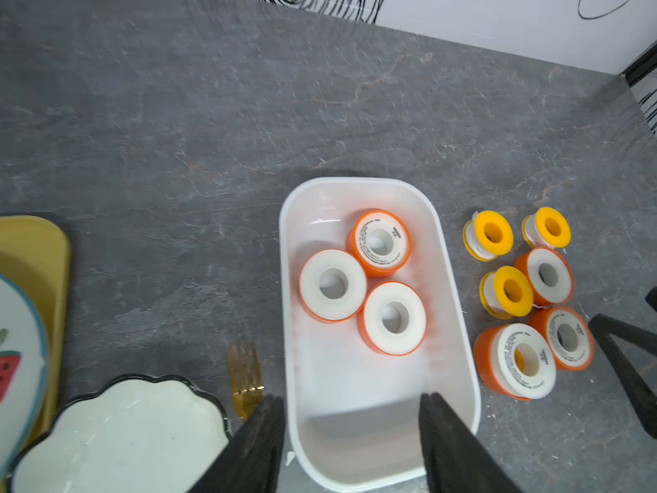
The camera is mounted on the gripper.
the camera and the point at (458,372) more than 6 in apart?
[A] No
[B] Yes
B
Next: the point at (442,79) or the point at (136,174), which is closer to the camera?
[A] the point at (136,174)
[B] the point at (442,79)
A
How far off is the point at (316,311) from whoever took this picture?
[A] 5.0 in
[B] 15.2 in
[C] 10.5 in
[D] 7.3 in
C
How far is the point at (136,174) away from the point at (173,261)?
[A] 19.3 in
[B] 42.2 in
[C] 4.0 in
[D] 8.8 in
C
